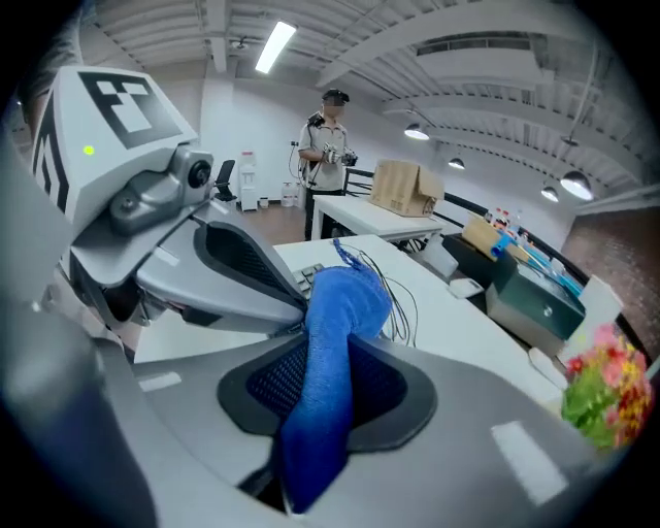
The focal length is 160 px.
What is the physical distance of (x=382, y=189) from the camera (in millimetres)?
927

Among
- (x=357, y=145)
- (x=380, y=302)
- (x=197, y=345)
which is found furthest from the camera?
(x=357, y=145)

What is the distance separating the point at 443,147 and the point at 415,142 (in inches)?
40.65

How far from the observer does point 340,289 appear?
0.385 feet

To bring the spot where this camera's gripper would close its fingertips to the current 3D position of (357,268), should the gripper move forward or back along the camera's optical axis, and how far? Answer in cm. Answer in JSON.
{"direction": "forward", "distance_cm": 3.6}

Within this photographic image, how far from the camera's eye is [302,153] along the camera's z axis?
1.092 metres

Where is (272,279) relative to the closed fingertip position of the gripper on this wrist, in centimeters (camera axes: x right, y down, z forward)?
(-3.5, -3.9, 0.2)

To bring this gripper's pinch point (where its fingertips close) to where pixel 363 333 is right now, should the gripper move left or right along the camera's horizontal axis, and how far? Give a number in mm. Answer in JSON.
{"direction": "right", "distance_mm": 33}

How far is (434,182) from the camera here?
803 millimetres

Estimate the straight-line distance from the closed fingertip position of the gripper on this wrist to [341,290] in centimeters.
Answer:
3.6

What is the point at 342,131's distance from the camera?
1119 mm

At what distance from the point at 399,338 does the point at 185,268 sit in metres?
0.253

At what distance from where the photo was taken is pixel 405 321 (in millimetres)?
236

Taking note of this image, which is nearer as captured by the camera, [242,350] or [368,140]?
[242,350]

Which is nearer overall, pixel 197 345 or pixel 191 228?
pixel 191 228

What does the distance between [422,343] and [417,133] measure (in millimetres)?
3755

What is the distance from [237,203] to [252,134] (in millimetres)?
1395

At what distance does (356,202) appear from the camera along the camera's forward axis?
0.973 meters

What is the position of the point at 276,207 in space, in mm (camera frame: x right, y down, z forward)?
(-1155, -1139, 3163)

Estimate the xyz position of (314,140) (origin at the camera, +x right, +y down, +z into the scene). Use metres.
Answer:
(-0.133, -0.966, 1.071)

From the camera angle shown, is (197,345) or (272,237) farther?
(272,237)

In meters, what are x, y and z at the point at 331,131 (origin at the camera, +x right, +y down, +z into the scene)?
(0.008, -1.061, 1.065)

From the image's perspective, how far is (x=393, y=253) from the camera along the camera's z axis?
0.435 metres

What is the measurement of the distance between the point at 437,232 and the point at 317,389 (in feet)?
4.135

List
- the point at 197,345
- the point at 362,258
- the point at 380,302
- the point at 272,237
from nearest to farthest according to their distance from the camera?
the point at 380,302
the point at 197,345
the point at 362,258
the point at 272,237

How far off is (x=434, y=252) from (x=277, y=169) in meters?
3.414

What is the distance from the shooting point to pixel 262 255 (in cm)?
11.1
